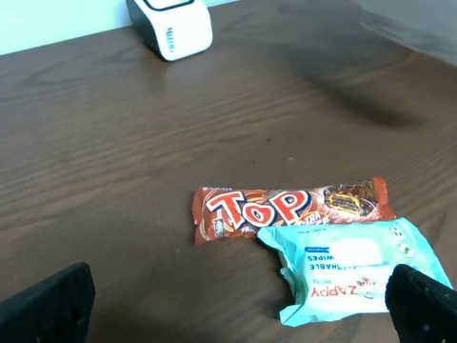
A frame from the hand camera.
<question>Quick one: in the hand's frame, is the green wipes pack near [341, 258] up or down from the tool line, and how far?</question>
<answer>down 7.3 cm</answer>
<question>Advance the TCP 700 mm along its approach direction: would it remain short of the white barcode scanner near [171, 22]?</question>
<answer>no</answer>
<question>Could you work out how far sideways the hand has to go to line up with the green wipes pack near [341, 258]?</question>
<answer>right 7.1 cm</answer>
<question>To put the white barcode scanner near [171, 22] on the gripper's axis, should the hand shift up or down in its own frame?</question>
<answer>up</answer>
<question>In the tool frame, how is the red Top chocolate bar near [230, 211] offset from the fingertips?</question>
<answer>left 0.5 cm, down 7.0 cm, forward 14.6 cm</answer>
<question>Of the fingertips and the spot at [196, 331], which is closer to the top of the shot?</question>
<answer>the fingertips</answer>
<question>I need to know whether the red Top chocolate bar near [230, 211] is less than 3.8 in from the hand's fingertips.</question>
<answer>no</answer>
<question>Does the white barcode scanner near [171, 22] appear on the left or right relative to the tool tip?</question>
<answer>left</answer>
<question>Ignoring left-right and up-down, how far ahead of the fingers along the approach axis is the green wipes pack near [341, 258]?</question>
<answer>9.2 cm</answer>
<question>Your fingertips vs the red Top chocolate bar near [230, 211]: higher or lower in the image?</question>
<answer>lower</answer>
